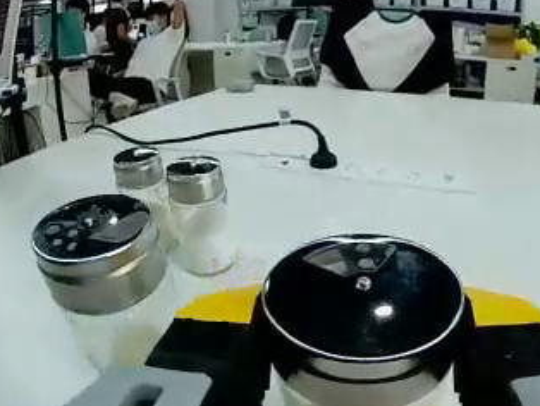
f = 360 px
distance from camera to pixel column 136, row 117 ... 802 mm
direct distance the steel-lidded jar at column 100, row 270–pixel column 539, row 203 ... 416 mm
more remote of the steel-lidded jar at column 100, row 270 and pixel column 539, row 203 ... pixel column 539, row 203
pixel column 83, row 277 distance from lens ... 111 mm
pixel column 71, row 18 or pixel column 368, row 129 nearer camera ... pixel column 368, row 129
